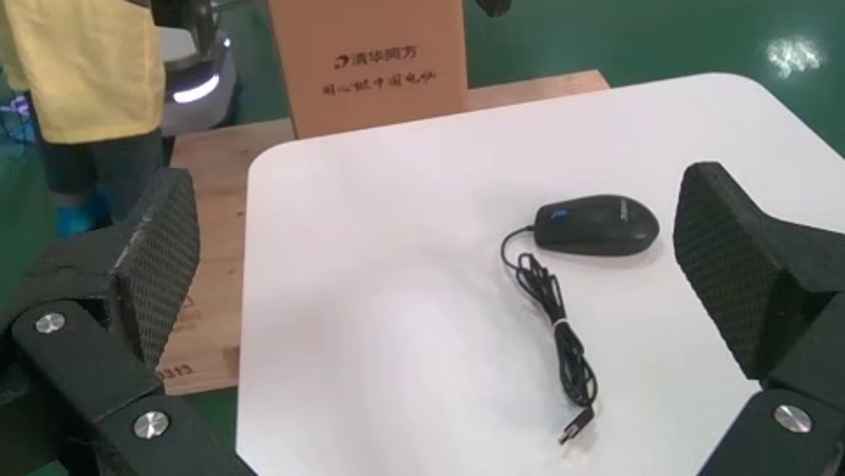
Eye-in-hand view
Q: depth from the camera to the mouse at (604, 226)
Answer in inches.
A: 24.9 in
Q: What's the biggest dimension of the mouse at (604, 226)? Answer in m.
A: 0.102 m
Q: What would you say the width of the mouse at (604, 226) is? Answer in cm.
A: 4.8 cm
